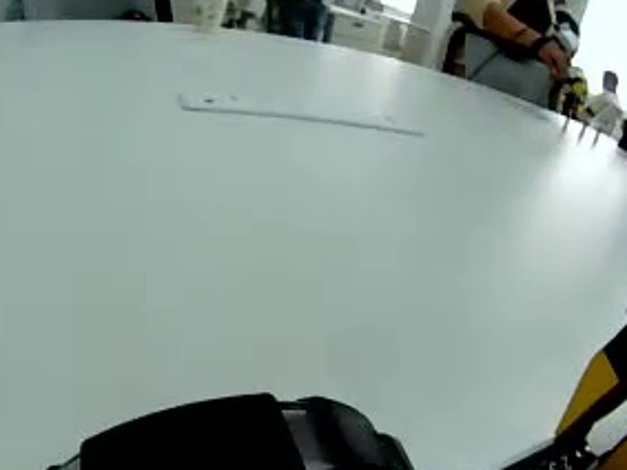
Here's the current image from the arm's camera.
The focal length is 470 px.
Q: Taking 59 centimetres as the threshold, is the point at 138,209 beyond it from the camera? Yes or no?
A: No.
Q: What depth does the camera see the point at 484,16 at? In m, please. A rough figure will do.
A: 1.34 metres.
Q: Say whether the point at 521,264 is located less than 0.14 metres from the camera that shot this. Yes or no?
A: No.
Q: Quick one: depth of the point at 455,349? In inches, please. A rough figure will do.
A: 9 inches.
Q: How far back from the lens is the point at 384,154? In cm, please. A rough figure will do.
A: 48 centimetres.
